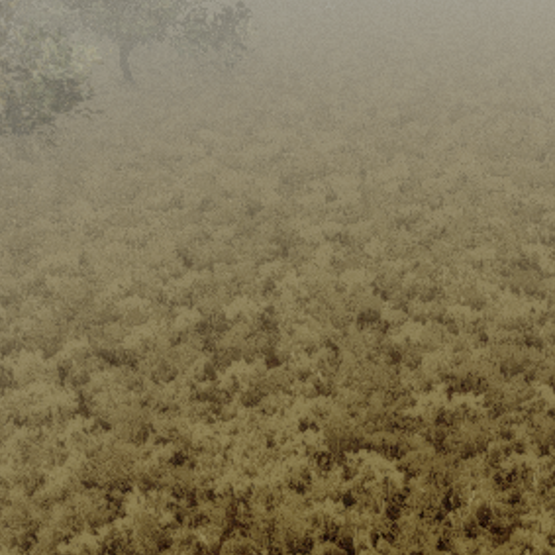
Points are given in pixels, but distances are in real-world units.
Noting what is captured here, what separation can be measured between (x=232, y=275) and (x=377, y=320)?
3.28m

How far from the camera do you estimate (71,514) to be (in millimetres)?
7751

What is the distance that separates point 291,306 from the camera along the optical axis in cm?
1083

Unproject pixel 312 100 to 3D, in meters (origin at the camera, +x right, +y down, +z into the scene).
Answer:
(1.38, -6.03, 22.13)

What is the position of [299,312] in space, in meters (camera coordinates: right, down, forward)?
(0.43, 0.60, 10.65)

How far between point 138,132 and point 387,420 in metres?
15.8

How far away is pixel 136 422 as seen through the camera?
8702 millimetres

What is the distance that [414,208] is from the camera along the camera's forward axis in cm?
1345

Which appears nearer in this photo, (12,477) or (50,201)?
(12,477)

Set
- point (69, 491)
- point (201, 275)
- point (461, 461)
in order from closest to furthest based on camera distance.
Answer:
point (461, 461)
point (69, 491)
point (201, 275)

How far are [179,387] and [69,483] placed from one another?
6.51ft

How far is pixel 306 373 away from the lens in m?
9.59

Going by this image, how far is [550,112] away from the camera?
18930 millimetres

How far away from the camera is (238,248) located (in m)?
13.1

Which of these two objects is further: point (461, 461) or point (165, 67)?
point (165, 67)

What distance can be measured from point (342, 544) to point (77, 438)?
3.96 meters

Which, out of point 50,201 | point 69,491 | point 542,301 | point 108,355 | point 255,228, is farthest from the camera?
point 50,201

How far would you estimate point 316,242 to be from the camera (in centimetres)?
1309

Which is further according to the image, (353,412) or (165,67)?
(165,67)

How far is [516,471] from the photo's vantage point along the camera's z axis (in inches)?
272

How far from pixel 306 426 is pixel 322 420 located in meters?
0.67

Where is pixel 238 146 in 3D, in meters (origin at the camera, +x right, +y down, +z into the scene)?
(-0.95, -3.77, 19.10)

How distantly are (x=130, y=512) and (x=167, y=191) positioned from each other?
10.3m
